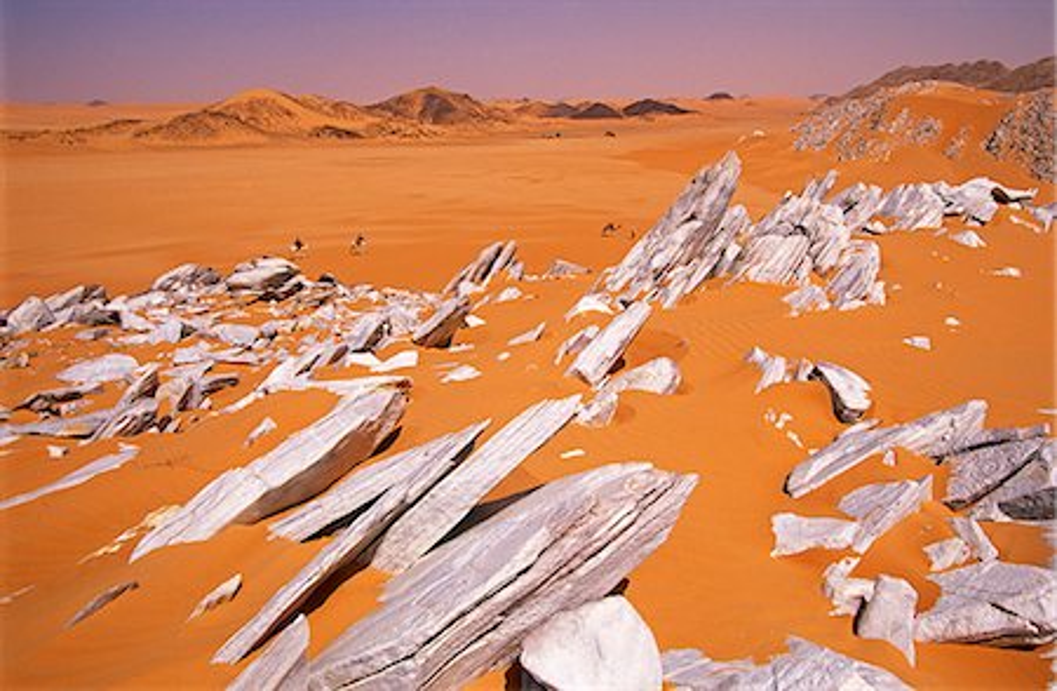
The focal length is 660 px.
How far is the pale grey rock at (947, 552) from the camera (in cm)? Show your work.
Opposite edges: (928, 560), (968, 547)
True size ≈ 31.8 cm
Size in pixels = √((968 − 928)² + (560 − 547)²) = 42 px
Depth = focal length × true size / size in pixels = 660 × 31.8 / 42 = 499.7 cm
